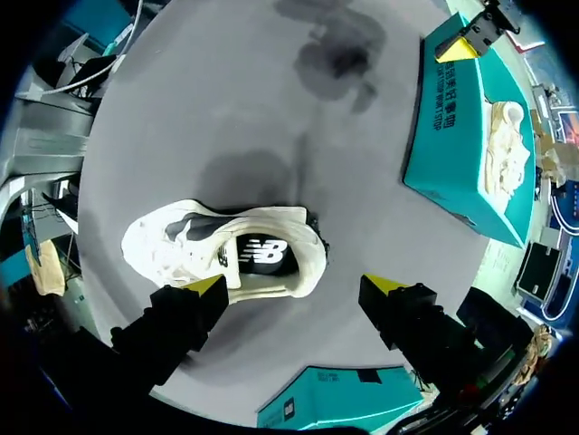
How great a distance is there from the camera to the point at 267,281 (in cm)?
19.8

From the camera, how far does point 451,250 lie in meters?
0.28

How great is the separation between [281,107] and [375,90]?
0.498ft

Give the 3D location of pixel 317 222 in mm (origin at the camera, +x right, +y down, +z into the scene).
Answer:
(33, 19, 258)

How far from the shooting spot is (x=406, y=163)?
25.5cm

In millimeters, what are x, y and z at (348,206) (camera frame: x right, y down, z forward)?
(76, -3, 258)

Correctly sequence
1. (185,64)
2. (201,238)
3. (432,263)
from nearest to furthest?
(201,238) < (185,64) < (432,263)

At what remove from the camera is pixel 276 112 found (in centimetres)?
23.6

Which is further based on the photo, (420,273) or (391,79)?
(420,273)

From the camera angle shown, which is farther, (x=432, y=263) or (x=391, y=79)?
(x=432, y=263)

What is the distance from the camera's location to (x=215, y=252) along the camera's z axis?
172 millimetres

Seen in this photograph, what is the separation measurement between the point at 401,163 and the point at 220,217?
0.26 m

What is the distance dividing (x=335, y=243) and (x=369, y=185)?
95 millimetres

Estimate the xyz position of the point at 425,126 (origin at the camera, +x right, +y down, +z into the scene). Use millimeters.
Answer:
(200, -124, 220)

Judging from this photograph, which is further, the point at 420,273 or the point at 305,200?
the point at 420,273

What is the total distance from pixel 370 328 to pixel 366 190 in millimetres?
257

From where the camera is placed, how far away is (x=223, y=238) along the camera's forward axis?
0.552 ft

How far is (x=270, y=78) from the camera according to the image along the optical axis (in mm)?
228

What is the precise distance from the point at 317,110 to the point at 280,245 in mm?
185

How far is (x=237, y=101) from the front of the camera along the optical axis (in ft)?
0.76

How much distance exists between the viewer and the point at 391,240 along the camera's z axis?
0.881 feet

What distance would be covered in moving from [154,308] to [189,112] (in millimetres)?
265

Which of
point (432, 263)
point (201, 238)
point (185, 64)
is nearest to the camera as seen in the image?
point (201, 238)
